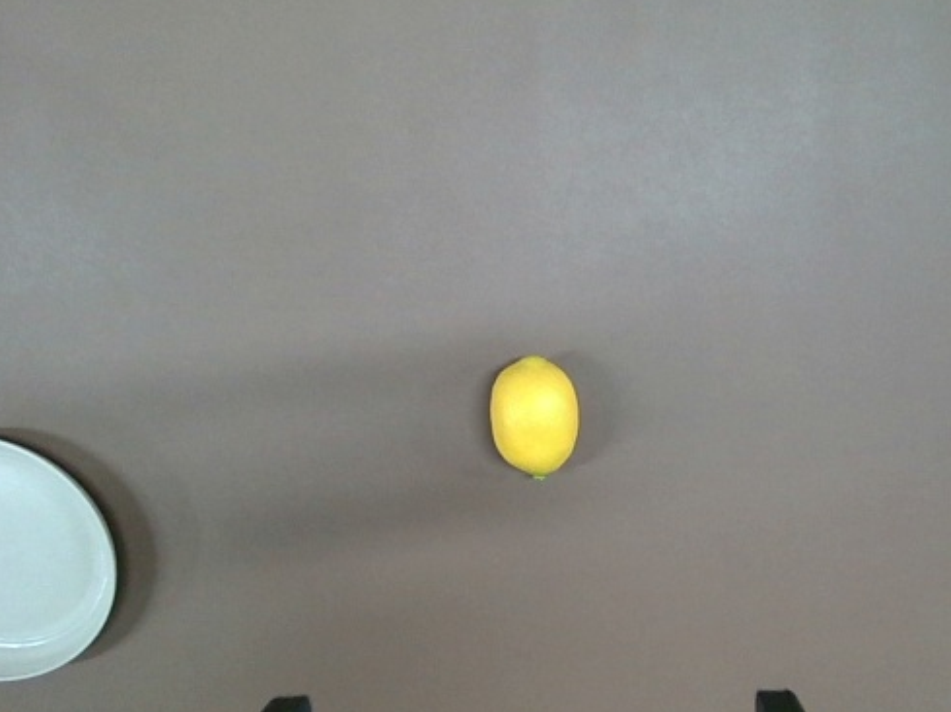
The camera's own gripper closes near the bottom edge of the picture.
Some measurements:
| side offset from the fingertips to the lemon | Left 0.9 in. |
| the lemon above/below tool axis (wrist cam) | Up 1.6 in. |
